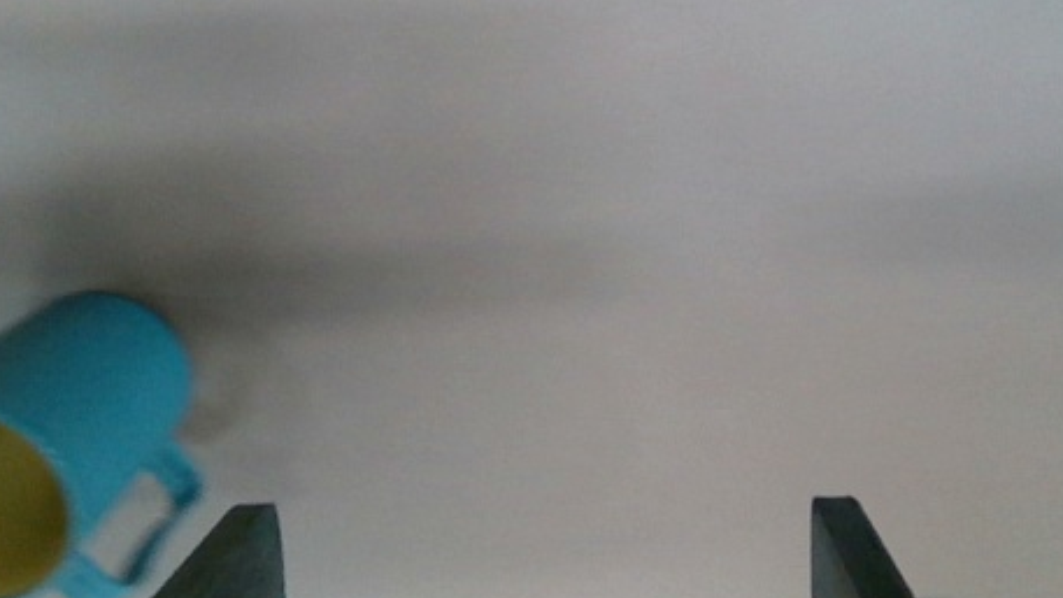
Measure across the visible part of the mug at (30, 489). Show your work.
Actual size ≈ 9.7 cm
Edges: (30, 317), (30, 594)
Apparent size = 594 - 317 = 277 px
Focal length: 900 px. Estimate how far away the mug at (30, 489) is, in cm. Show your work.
Depth = focal length × actual size / apparent size = 900 × 9.7 / 277 = 31.5 cm
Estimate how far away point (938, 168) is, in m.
0.362
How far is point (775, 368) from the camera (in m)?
0.384
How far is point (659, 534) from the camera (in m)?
0.405
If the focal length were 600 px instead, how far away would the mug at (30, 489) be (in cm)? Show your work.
Depth = focal length × actual size / apparent size = 600 × 9.7 / 277 = 21.0 cm
